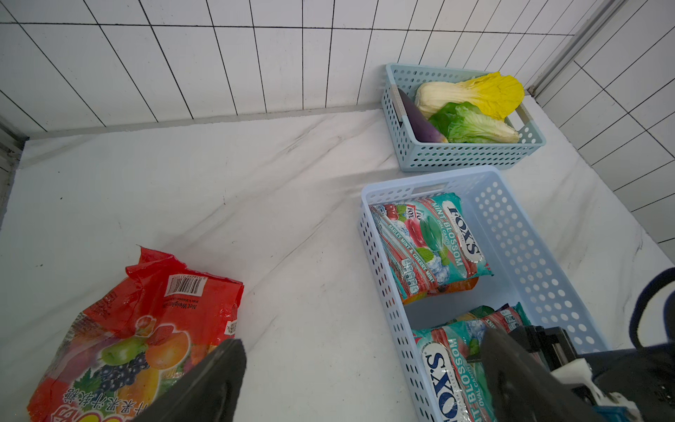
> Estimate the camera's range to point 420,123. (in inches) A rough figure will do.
about 18 inches
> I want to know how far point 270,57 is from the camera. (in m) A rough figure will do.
about 0.39 meters
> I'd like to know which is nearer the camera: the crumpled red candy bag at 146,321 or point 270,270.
the crumpled red candy bag at 146,321
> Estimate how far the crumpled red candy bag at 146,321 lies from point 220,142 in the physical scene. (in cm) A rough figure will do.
about 28 centimeters
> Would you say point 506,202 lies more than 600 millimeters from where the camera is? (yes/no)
no
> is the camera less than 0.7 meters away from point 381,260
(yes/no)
yes
